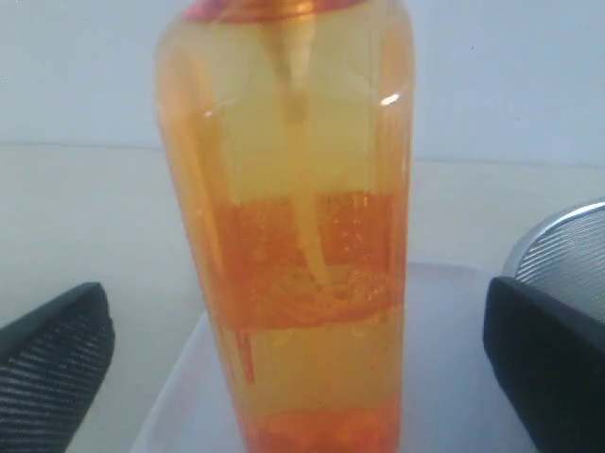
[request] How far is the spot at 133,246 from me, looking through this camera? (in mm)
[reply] 395 millimeters
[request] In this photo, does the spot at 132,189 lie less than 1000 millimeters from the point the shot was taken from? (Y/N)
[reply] Y
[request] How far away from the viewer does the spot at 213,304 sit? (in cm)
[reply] 33.0 centimeters
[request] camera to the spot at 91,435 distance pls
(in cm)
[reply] 25.2 centimeters
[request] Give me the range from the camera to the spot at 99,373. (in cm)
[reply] 11.3 centimeters
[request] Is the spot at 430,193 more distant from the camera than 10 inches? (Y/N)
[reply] Y
